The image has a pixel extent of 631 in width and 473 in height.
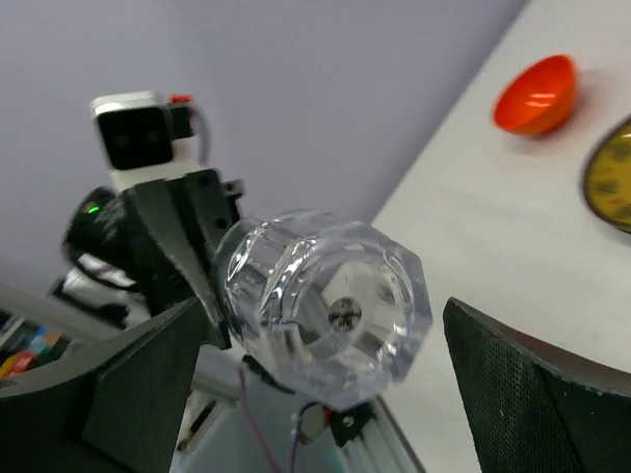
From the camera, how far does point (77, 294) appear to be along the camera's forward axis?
53.2 centimetres

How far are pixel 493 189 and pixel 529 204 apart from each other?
0.078m

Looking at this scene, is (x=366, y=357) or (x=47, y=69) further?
(x=47, y=69)

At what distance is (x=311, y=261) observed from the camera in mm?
140

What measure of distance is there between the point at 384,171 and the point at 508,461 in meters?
0.780

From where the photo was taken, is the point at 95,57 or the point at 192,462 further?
the point at 192,462

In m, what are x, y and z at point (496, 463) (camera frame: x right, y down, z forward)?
(0.045, 0.057, 0.099)

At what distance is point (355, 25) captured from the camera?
751mm

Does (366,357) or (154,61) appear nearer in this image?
(366,357)

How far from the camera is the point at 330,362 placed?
13.7 centimetres

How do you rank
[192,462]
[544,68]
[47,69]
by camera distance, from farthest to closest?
[192,462] → [47,69] → [544,68]

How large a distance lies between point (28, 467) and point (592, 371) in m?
0.100

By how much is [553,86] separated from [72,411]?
0.616m

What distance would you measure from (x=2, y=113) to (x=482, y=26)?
87.5 cm

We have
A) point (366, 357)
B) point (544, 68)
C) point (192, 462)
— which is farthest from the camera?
point (192, 462)

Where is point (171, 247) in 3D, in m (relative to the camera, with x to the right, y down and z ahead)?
(-0.077, 0.006, 0.220)

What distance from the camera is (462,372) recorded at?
0.124 metres

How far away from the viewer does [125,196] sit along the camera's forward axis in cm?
24.1

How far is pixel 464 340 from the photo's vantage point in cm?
12.3

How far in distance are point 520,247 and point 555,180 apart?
9.4 centimetres

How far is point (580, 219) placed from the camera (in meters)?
0.421

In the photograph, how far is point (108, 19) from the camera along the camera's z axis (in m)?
0.662

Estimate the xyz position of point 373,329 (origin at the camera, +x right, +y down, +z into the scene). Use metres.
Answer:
(0.020, 0.032, 0.140)
